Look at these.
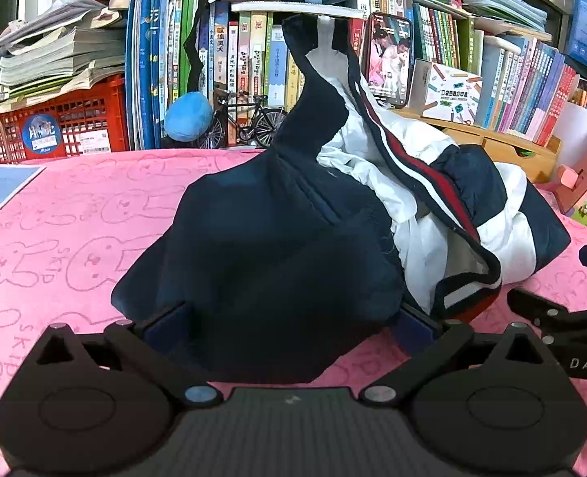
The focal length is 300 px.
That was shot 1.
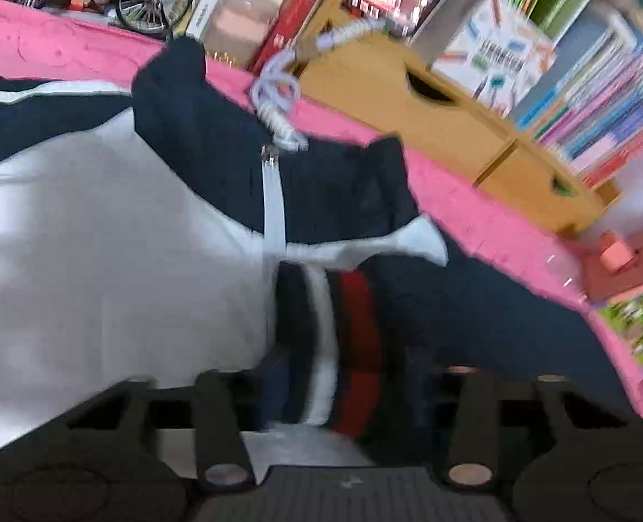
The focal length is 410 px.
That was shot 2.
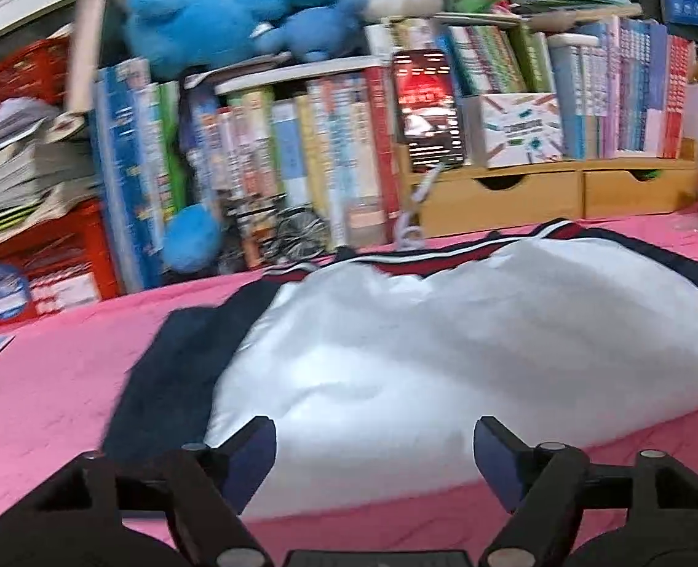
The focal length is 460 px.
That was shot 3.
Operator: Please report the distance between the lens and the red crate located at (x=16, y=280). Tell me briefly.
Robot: 0.48 m or so.
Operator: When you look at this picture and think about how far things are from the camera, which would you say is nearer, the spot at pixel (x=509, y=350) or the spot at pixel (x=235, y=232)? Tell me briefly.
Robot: Looks like the spot at pixel (x=509, y=350).
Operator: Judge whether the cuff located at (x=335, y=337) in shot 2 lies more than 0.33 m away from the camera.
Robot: no
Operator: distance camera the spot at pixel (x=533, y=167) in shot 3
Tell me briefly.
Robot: Depth: 0.55 m.
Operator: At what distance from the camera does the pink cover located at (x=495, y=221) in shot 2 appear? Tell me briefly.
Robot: Depth: 0.41 m.
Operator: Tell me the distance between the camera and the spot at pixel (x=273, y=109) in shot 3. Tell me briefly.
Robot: Looks like 0.53 m.
